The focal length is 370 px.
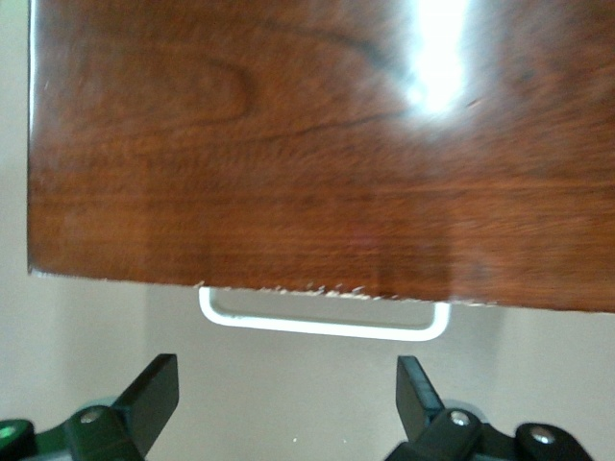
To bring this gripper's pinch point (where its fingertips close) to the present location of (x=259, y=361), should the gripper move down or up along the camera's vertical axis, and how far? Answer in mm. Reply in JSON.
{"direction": "down", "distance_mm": 80}

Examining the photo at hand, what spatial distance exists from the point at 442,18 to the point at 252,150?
0.370ft

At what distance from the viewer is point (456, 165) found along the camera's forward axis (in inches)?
7.01

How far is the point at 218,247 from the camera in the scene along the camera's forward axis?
0.199 m

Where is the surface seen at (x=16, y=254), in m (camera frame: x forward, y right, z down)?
(0.471, -0.375, 0.026)

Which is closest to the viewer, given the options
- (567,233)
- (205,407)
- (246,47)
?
(567,233)

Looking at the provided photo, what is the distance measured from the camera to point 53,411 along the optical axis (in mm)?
465

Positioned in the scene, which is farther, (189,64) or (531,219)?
(189,64)

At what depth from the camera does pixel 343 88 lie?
18.6 centimetres

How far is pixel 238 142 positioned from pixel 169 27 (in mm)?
76

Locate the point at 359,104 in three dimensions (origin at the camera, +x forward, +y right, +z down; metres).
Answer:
(0.185, 0.025, -0.065)

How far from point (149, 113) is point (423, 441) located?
0.660ft

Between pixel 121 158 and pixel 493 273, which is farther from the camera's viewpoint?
pixel 121 158

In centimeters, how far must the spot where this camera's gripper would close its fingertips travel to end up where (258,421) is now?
29.7

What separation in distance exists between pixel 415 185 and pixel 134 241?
0.155m

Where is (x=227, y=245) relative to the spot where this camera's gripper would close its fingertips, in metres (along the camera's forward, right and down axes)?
(0.034, -0.034, -0.057)

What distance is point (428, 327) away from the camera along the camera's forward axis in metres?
0.235

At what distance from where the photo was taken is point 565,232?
17.1 cm

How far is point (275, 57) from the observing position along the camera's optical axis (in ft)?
0.629

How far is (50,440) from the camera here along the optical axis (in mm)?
101

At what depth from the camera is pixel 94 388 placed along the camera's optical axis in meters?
0.455

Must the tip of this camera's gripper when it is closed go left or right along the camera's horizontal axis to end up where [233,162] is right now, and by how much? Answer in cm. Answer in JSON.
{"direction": "left", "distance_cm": 3.1}

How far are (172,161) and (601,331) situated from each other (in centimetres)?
41.1

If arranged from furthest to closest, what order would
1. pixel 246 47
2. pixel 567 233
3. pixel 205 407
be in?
pixel 205 407 → pixel 246 47 → pixel 567 233

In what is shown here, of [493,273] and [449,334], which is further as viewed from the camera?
[449,334]

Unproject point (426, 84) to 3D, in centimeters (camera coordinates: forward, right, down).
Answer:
(17.9, 5.6, -7.3)

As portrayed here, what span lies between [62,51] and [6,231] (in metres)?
0.371
